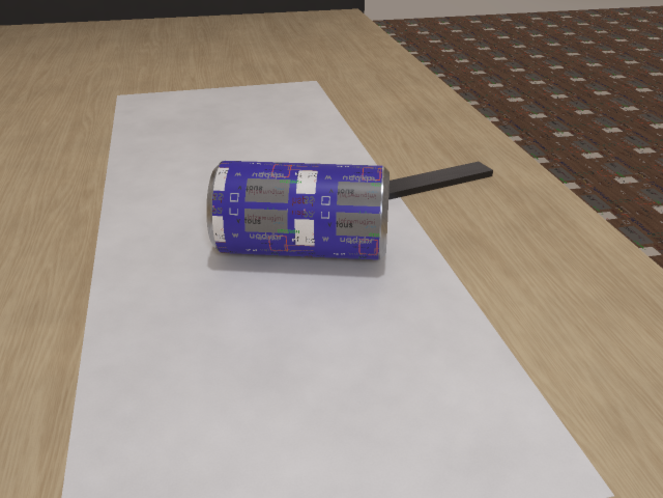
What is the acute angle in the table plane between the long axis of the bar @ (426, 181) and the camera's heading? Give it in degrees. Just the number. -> 65
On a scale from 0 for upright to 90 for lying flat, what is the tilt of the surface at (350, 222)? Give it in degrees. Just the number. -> 16
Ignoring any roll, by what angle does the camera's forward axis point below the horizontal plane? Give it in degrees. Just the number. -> 31
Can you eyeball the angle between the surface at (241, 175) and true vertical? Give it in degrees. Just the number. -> 69
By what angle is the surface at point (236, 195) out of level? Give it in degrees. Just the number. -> 48
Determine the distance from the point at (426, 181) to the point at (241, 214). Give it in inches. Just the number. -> 8
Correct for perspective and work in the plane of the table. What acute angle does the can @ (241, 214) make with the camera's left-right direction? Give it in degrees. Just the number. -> 5
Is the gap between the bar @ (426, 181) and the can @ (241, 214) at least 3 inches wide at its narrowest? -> no
